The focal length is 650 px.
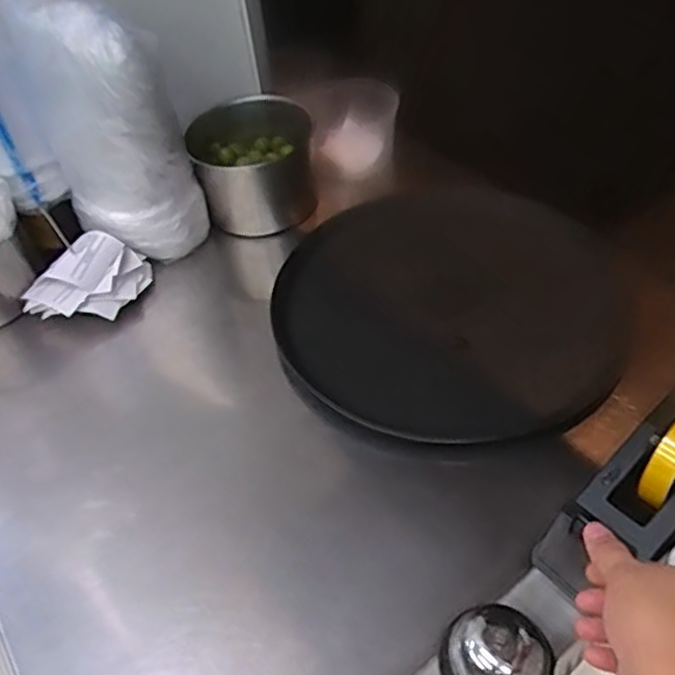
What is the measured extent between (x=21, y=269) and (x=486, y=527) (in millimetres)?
598

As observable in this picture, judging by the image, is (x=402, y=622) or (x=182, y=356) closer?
(x=402, y=622)

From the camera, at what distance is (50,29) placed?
2.009ft

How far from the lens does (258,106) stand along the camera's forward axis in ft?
2.96

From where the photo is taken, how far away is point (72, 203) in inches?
31.93

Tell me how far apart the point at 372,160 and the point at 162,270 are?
342 millimetres

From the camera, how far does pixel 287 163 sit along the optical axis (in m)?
0.80

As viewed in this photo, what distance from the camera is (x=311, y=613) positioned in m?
0.53

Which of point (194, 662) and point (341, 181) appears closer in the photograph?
point (194, 662)

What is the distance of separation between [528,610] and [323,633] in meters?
0.16

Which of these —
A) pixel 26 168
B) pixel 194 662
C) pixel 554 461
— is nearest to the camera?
pixel 194 662

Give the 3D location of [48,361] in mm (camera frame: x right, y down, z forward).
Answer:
(-362, 31, 816)

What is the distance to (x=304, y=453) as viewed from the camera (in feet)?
2.10

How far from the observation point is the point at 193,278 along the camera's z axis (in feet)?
2.83

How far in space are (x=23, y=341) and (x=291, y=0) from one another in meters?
0.54

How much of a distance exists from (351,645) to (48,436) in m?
0.58

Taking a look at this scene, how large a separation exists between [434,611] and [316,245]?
454 mm

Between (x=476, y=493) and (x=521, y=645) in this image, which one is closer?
(x=521, y=645)

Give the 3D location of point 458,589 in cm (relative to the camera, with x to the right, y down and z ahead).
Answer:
(9.9, 20.5, 53.2)

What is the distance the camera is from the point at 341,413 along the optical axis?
0.68m

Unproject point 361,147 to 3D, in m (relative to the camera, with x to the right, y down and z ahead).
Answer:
(0.035, -0.274, 0.943)

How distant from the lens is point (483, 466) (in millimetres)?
619

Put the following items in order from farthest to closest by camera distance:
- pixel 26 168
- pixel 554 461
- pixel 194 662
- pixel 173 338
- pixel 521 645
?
pixel 173 338
pixel 26 168
pixel 554 461
pixel 194 662
pixel 521 645
